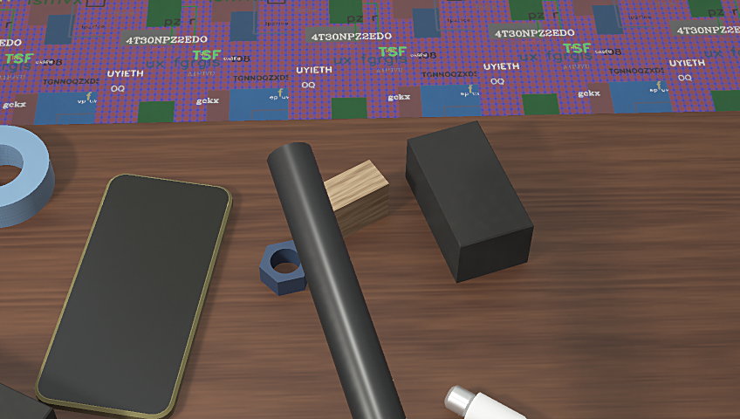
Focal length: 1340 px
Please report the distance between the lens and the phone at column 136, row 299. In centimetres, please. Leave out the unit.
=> 72.5
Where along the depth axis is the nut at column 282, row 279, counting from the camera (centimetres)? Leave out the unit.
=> 72.7
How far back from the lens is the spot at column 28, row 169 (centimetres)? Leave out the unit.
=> 76.5
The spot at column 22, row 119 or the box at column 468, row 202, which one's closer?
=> box at column 468, row 202
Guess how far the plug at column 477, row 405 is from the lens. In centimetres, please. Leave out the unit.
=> 67.8
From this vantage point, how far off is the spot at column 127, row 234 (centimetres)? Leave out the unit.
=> 75.1
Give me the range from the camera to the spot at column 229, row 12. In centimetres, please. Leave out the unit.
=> 207.4
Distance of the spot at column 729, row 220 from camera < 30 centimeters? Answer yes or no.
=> no
